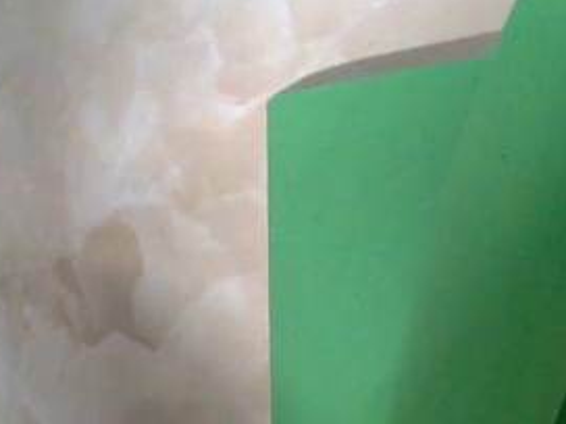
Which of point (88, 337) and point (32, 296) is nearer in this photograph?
point (88, 337)

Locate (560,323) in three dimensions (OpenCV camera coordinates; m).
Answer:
(0.028, 0.011, 0.080)

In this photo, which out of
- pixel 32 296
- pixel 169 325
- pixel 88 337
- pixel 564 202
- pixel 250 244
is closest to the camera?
pixel 564 202

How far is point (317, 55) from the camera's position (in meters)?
0.126

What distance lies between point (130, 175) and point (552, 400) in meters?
0.108

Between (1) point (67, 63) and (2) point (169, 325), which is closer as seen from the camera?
(2) point (169, 325)

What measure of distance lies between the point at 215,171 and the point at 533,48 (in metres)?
0.076

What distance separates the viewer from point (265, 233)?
0.446ft

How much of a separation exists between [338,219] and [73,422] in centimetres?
10.4

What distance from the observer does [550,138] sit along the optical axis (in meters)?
0.078

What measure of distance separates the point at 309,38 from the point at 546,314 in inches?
2.48

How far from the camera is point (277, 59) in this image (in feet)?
0.435

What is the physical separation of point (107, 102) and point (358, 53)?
7.3 cm

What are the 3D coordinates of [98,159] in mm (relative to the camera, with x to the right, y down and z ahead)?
(-38, -11, 179)

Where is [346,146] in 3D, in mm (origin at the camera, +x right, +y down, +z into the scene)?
(9, -9, 119)

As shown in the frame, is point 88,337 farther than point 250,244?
Yes

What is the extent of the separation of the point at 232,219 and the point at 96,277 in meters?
0.052

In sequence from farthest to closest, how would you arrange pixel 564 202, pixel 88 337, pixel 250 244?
pixel 88 337 → pixel 250 244 → pixel 564 202

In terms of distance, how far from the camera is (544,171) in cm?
7.8

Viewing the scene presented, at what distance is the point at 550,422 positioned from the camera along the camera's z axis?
8.5cm

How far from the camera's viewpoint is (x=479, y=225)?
8.4cm

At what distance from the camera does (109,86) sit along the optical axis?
0.572ft

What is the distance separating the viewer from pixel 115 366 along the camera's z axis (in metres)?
0.177
